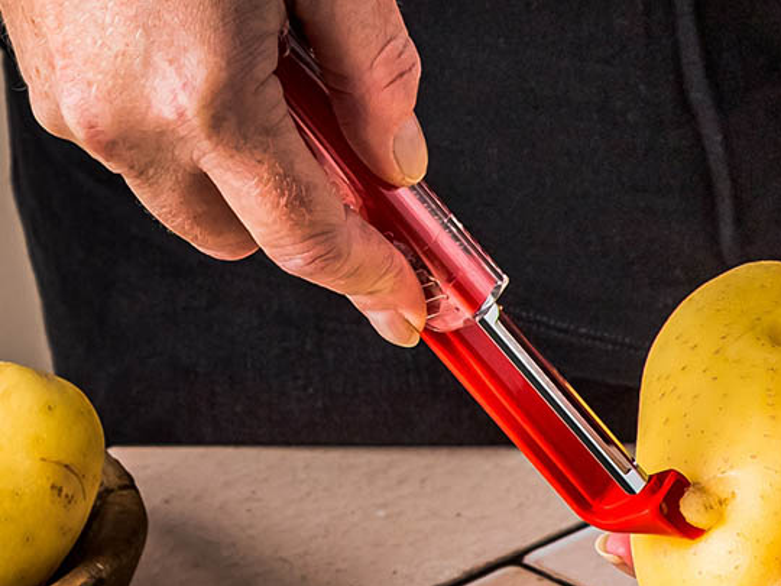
the potato peeler at pixel 486,332 range from camera:
23 inches.
sensor-to-yellow potato at pixel 739,462 distance:
23 inches.
